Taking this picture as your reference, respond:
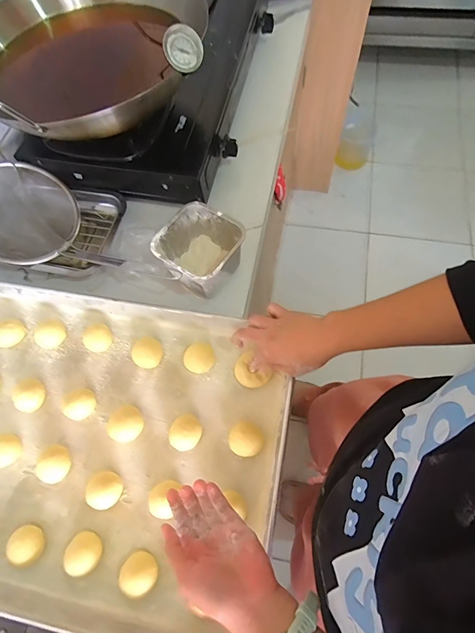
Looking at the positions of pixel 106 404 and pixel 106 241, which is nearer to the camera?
pixel 106 404

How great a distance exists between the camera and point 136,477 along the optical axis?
1.610 ft

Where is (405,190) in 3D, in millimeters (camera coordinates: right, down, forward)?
(732, -549, 1571)

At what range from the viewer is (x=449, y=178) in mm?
1535

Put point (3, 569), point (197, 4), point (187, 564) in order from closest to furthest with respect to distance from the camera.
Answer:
point (187, 564)
point (3, 569)
point (197, 4)

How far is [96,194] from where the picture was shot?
686mm

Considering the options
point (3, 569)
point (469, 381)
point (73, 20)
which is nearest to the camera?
point (469, 381)

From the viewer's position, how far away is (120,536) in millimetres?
461

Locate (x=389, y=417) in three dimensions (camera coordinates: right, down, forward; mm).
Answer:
(153, 102, 363)

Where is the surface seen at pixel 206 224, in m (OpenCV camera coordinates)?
(-0.052, -0.155, 0.603)

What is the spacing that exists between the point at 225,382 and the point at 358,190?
4.371ft

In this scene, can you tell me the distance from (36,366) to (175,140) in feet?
1.693

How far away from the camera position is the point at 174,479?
1.592ft

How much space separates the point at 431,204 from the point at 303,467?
1199 millimetres

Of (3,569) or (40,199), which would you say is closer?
(3,569)

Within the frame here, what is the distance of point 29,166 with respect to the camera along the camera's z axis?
0.662 meters

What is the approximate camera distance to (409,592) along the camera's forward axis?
158mm

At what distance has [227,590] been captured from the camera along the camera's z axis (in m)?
0.302

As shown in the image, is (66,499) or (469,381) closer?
(469,381)

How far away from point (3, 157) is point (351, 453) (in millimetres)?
781

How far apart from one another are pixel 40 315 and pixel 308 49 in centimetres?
117.6

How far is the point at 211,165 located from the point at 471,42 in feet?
5.745

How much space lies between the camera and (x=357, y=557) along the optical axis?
0.857 ft
